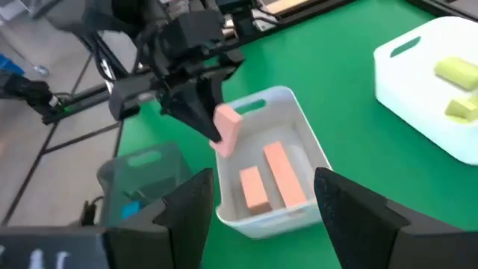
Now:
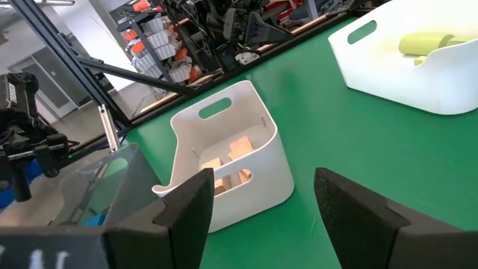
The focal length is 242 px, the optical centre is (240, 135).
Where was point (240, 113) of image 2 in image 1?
[273, 114]
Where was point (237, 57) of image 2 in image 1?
[254, 22]
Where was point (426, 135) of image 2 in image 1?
[445, 179]
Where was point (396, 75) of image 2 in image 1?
[435, 118]
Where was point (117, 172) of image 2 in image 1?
[153, 164]
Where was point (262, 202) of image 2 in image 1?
[306, 223]
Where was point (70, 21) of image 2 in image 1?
out of view
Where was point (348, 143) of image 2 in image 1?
[377, 169]
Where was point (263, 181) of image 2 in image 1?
[314, 215]
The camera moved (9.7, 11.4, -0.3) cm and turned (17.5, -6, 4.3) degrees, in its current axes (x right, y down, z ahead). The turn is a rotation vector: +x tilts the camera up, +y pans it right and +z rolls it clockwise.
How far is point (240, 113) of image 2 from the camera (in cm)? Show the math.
Same point in image 1: (273, 114)
Lens distortion: small
Without the rotation = (273, 114) rotated by (-17.5, 6, -4.3) degrees = (301, 186)
Disparity in y = 186 - 113 = 73 px
Pixels from centre = 186 - 135 = 51 px
Depth = (focal length × move down - pixels from centre × move ahead) / disparity = (242 × 11.4 - 51 × (-0.3)) / 73 = (2758.8 - (-15.3)) / 73 = 2774.1 / 73 = 38.0 cm
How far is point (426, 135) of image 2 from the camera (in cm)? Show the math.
Same point in image 1: (445, 179)
Lens distortion: small
Without the rotation = (445, 179) rotated by (-17.5, 6, -4.3) degrees = (526, 252)
Disparity in y = 252 - 135 = 117 px
Pixels from centre = 252 - 135 = 117 px
Depth = (focal length × move down - pixels from centre × move ahead) / disparity = (242 × 11.4 - 117 × (-0.3)) / 117 = (2758.8 - (-35.1)) / 117 = 2793.9 / 117 = 23.9 cm
